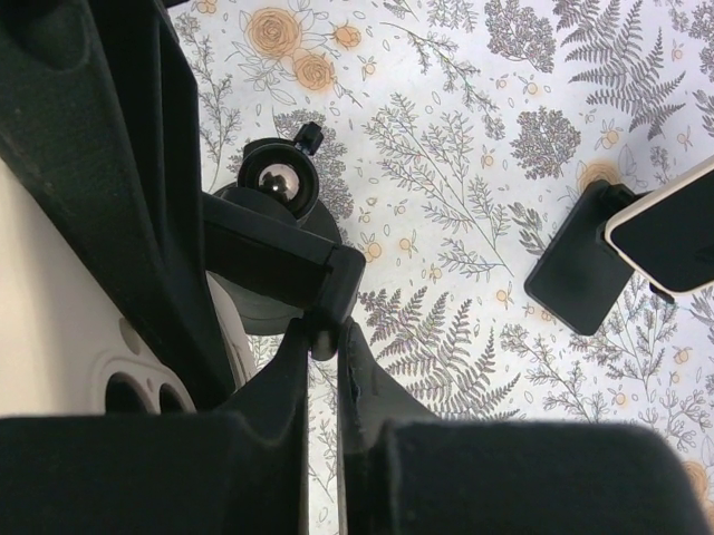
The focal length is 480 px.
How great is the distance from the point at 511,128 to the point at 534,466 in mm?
399

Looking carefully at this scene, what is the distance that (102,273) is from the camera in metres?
0.07

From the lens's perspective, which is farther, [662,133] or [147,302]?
[662,133]

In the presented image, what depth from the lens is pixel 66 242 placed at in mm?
68

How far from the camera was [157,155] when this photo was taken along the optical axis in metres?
0.09

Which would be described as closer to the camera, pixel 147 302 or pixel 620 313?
pixel 147 302

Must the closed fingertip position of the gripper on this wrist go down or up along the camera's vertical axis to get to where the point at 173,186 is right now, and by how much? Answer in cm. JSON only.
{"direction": "up", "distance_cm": 3.8}

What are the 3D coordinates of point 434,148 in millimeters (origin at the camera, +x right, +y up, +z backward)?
(60, 92, -380)

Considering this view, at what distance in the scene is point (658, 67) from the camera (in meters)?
0.43

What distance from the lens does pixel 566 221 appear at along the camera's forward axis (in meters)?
0.40

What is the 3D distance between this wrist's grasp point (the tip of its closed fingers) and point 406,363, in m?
0.23

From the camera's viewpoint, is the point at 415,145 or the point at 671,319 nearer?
the point at 415,145

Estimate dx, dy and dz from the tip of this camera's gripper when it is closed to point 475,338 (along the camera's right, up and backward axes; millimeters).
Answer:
(101, -35, -233)

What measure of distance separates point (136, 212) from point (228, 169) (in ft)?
0.95

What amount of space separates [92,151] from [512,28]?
0.41 m

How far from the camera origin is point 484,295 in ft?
1.26

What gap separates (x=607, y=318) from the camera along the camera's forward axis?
0.41 metres

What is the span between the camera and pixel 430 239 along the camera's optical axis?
1.236ft

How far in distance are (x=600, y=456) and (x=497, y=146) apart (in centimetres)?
38.6

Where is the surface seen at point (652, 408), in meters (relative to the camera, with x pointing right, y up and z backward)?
(0.245, -0.118, -0.412)

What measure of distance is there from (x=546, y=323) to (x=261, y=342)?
226 mm

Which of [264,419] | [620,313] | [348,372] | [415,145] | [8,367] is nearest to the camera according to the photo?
[8,367]

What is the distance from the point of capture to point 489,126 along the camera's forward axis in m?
0.39

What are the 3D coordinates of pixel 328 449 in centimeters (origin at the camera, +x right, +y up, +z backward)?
(-0.6, -3.9, -10.2)

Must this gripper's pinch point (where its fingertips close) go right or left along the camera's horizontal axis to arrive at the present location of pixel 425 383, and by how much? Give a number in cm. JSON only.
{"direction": "right", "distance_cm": 6.1}

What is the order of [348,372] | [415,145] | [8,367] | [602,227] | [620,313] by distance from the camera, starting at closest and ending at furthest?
[8,367]
[348,372]
[602,227]
[415,145]
[620,313]

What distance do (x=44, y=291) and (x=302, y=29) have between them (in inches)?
13.96
